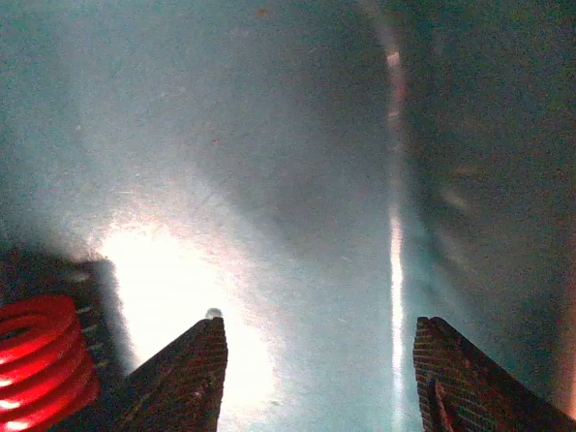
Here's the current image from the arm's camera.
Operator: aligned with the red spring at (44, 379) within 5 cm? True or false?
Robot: False.
